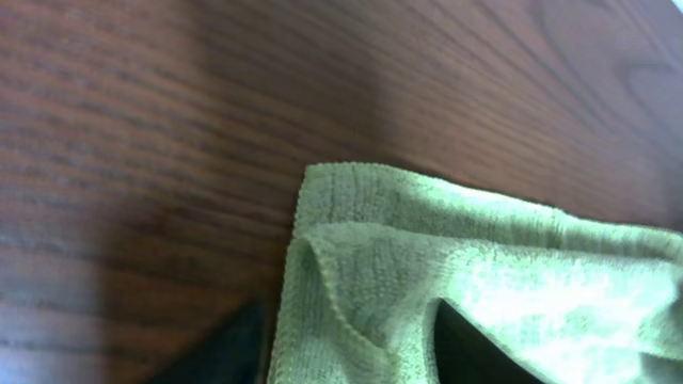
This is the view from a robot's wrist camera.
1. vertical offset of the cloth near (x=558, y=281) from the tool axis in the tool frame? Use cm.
2.9 cm down.
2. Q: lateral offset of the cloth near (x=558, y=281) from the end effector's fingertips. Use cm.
9.5 cm to the right.
